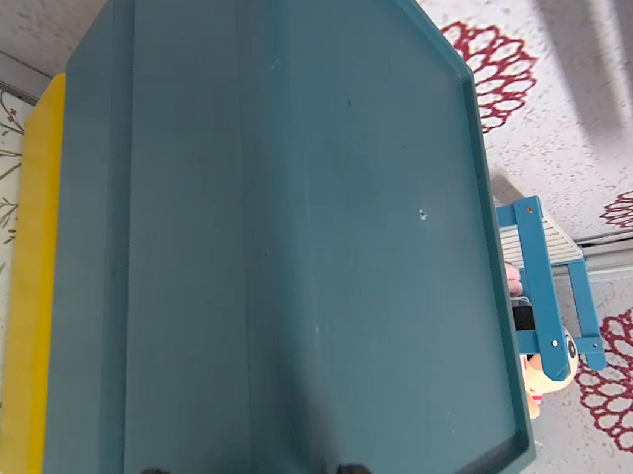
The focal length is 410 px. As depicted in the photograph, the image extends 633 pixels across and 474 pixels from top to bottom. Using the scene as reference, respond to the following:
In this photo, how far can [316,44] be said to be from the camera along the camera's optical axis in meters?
0.135

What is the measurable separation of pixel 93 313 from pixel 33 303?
62 mm

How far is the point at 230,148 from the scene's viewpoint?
10.8cm

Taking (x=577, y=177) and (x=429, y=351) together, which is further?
(x=577, y=177)

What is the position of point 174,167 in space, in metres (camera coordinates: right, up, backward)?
(-0.046, 0.021, -0.126)

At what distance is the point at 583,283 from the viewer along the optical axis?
668mm

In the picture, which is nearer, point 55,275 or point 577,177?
point 55,275

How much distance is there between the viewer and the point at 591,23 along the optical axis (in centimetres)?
32.0

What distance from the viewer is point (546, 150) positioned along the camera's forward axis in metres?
0.465

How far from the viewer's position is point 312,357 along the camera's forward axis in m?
0.096

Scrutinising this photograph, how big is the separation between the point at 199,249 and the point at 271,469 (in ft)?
0.187

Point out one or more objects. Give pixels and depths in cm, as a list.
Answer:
- yellow strip (31, 289): 18.8 cm

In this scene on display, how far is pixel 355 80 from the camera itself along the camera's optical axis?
0.150 m

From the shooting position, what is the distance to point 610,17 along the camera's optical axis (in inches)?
12.43

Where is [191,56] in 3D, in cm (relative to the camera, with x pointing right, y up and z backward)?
(-4.1, 5.4, -12.8)

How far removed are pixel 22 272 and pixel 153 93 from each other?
136mm

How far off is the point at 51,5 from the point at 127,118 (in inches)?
6.30

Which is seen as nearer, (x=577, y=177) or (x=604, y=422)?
(x=577, y=177)
